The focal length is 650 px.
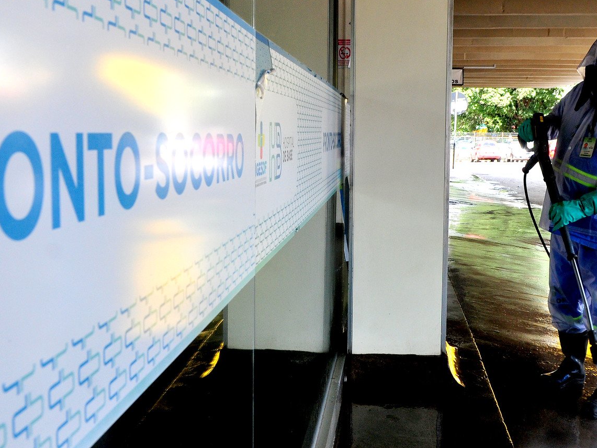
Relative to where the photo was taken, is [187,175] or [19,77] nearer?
[19,77]

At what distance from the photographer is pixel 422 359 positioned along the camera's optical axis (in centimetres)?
432

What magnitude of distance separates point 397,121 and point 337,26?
733mm

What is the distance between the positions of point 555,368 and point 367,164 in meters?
1.88

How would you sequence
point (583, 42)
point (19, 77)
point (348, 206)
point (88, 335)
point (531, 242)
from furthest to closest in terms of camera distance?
point (583, 42)
point (531, 242)
point (348, 206)
point (88, 335)
point (19, 77)

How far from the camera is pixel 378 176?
4.25m

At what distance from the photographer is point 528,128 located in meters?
4.32

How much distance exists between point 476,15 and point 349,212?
8491 millimetres

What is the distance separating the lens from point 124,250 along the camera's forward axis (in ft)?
2.58

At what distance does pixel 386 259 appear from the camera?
4294 mm

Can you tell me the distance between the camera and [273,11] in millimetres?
3185

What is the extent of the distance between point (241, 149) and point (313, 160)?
54.6 inches

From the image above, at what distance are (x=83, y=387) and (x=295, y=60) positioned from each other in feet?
5.77

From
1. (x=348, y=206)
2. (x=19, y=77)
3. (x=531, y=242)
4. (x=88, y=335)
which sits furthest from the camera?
(x=531, y=242)

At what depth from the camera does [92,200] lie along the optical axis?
696 millimetres

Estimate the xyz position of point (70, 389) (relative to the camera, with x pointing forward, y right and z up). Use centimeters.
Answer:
(68, -23, -17)

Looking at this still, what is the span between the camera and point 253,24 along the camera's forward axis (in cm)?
189

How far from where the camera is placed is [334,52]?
4.08 meters

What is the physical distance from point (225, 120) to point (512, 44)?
1466cm

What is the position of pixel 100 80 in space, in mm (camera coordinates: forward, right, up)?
(711, -212, 154)

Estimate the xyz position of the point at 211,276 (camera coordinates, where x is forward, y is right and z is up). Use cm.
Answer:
(121, -16, -10)

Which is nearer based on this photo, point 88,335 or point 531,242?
point 88,335

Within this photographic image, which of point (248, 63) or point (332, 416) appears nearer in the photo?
point (248, 63)
